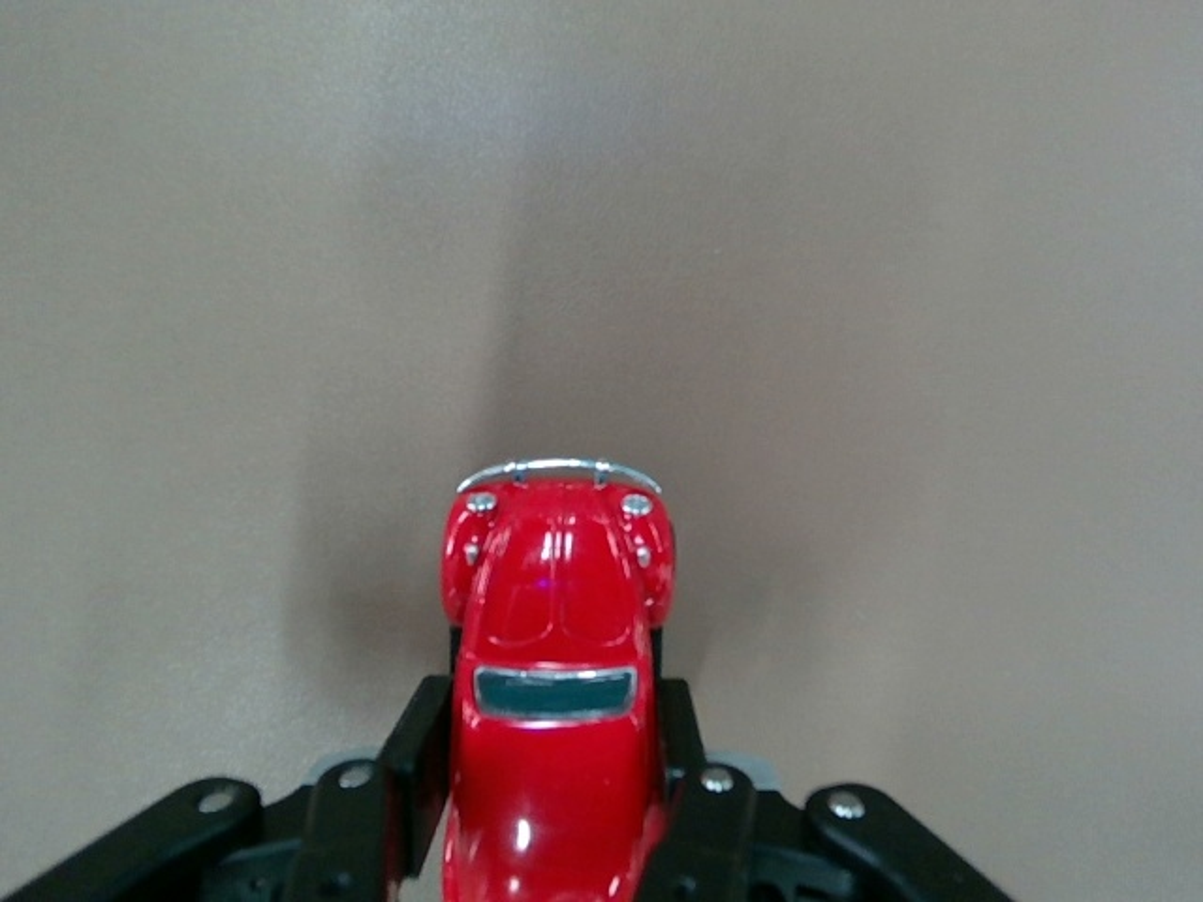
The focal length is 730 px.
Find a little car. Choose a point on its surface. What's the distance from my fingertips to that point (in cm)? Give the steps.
Where the fingertips would meet: at (558, 718), depth ≈ 16.4 cm
Little car: at (557, 549), depth ≈ 13.2 cm
Forward = object depth − fingertip depth = 13.2 − 16.4 = -3.2 cm
Right of the fingertips ≈ 0.2 cm
Down from the fingertips ≈ -4.2 cm
Distance = √(forward² + right² + down²) = √((-3.2)² + 0.2² + (-4.2)²) = 5.3 cm
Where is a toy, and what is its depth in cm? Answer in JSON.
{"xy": [561, 746], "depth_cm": 12.5}
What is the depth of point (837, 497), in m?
0.17
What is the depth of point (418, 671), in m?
0.16
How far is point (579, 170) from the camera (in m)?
0.16
